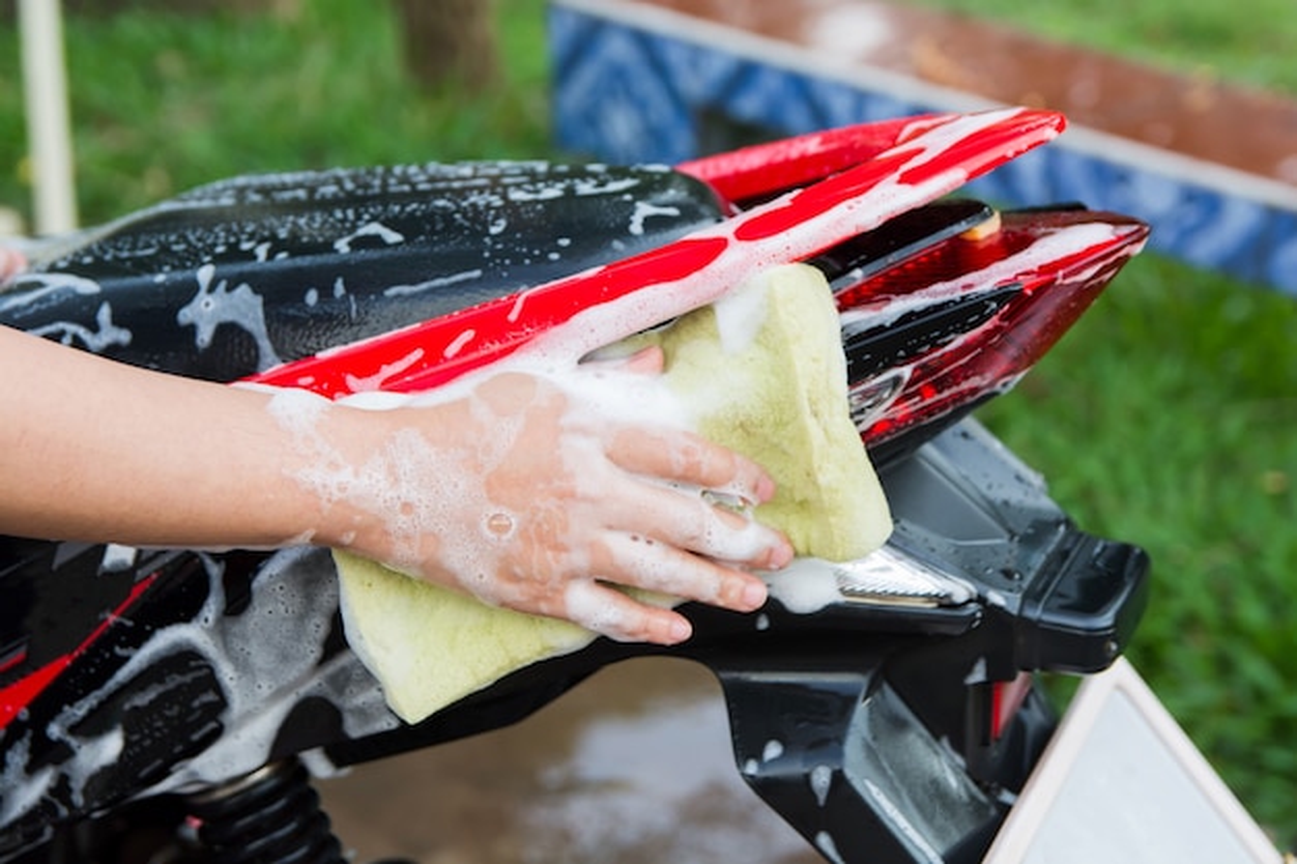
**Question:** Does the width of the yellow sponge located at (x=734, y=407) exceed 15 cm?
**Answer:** no

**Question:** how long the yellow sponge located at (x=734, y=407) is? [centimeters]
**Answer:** 18.7 cm

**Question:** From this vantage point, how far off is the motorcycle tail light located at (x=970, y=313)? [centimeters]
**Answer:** 79.5 cm

